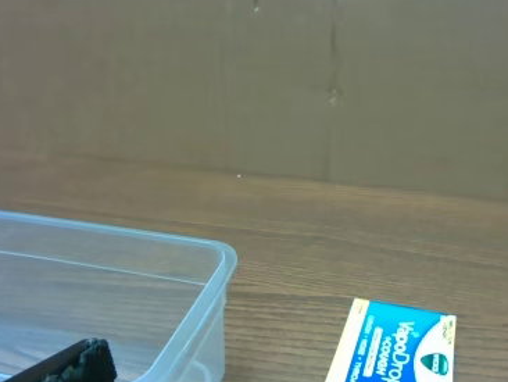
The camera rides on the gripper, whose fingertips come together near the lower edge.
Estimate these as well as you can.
**Question:** How far in the gripper's pointing direction does the container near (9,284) lie beyond the fingertips in metres?
**Answer:** 0.214

**Question:** Left or right of the claw is the container?
**Answer:** left

